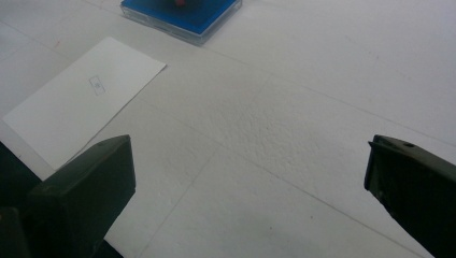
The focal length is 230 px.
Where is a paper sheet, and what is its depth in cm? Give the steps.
Pixel: (66, 113)
Edge pixels: (30, 145), (129, 47)
Apparent size = √((129 − 30)² + (145 − 47)²) = 139 px
Actual size ≈ 14.5 cm
Depth = focal length × actual size ÷ apparent size = 230 × 14.5 ÷ 139 = 24.0 cm
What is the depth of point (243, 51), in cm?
25.7
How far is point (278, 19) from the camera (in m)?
0.280
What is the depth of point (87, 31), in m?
0.306
